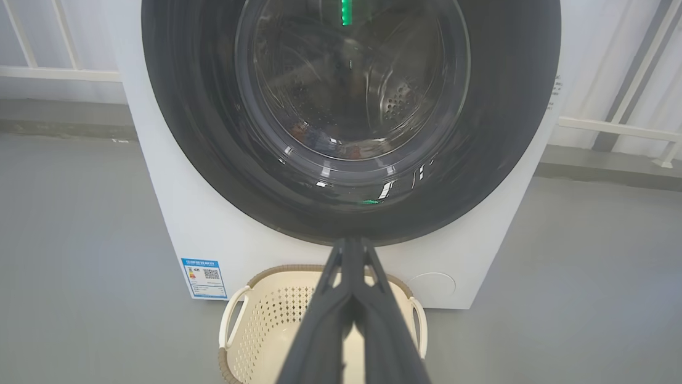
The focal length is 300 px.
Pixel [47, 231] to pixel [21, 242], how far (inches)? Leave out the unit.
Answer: 2.0
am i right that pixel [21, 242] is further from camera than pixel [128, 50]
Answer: Yes.
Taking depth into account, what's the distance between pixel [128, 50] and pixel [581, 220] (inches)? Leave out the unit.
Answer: 49.0
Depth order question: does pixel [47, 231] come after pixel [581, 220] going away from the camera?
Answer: No.
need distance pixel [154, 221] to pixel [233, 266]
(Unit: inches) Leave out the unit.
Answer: 14.1
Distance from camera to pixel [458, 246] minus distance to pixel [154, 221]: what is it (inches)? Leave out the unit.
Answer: -10.5
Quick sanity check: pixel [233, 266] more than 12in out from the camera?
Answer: Yes.
